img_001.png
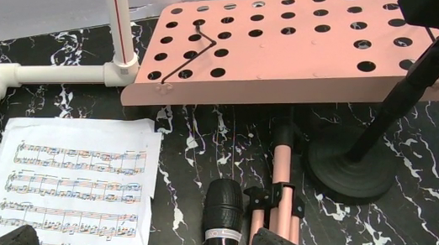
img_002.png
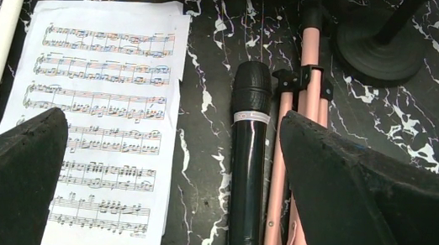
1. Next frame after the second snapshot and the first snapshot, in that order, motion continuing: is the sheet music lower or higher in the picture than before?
lower
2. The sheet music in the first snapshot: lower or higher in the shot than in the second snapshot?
lower
